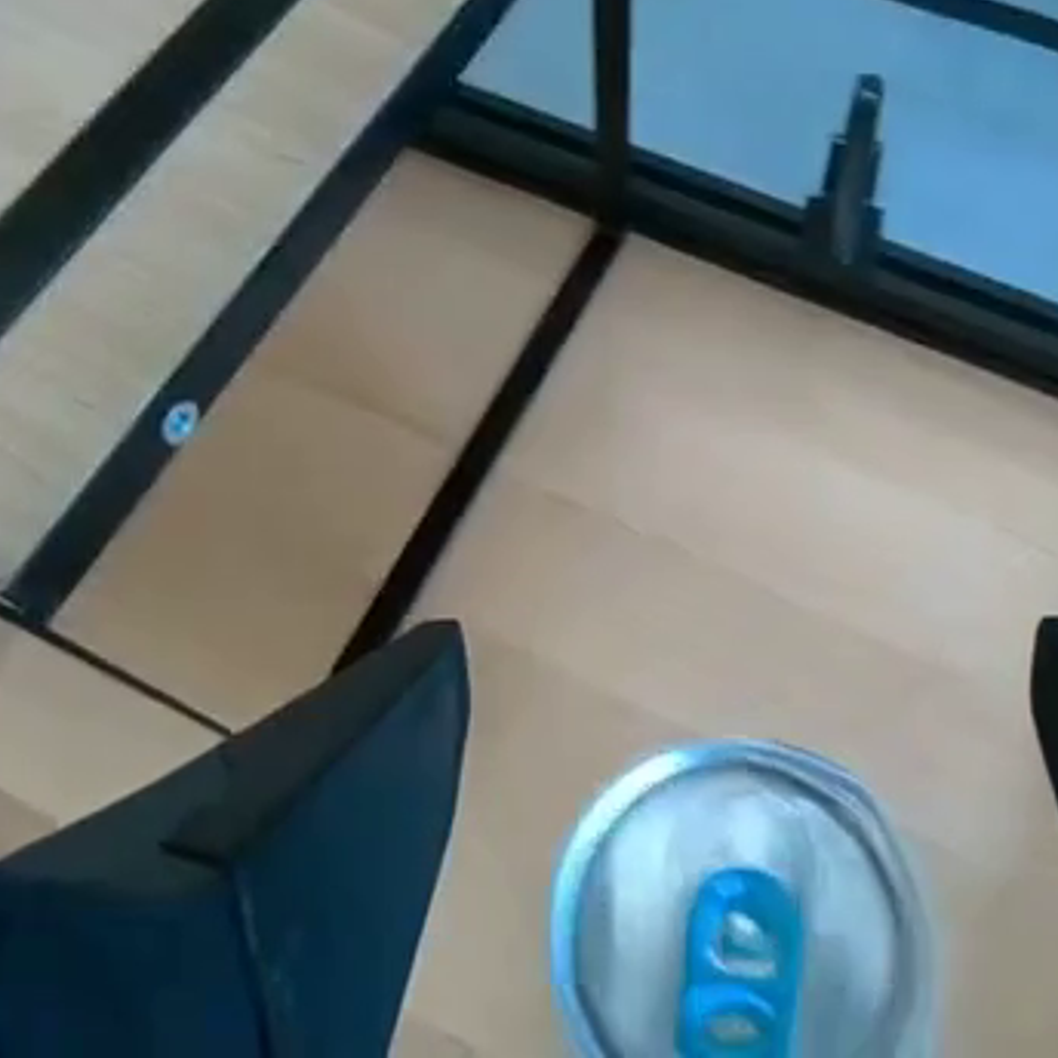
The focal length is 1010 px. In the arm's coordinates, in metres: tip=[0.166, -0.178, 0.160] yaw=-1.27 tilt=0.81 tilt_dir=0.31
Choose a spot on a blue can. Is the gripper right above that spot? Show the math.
Blue can: at (733, 896)
Spot straight below the gripper: (726, 753)
Error right in the image ≈ 0.000 m
Error up in the image ≈ -0.019 m
Image right, in the arm's axes = (cos(yaw), sin(yaw)) = (cos(-1.27), sin(-1.27)) = (0.296, -0.955)
Image up, in the arm's axes = (-sin(yaw), cos(yaw)) = (0.955, 0.296)
Move = error right × image right + error up × image up = 0.000 × (0.296, -0.955) + (-0.019) × (0.955, 0.296) = (-0.018, -0.006) m
New position = tip + move = (0.166, -0.178) + (-0.018, -0.006) = (0.148, -0.184) m
Distance to move = √((-0.018)² + (-0.006)²) = 0.019 m
Lined up (within 0.02 m)? 0.019 < 0.02, so yes
